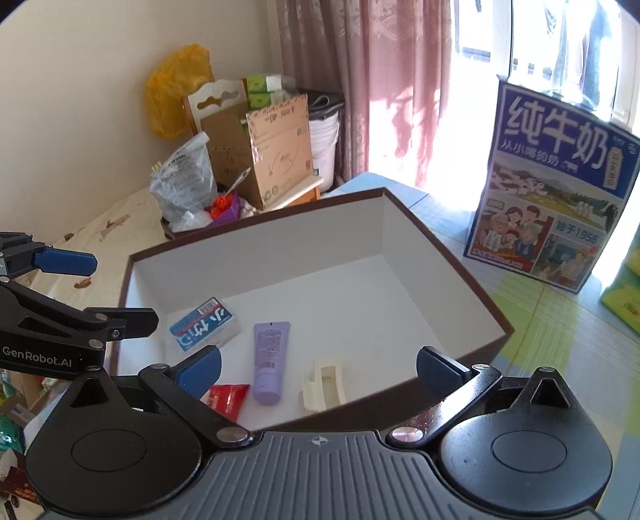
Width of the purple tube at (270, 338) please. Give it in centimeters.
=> Looks like 3.3 cm.
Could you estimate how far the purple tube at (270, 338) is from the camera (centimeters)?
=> About 34.4 cm.
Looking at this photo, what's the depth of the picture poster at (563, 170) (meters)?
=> Depth: 0.267 m.
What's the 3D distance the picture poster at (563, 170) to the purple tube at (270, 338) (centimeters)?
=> It comes to 42.8 cm.
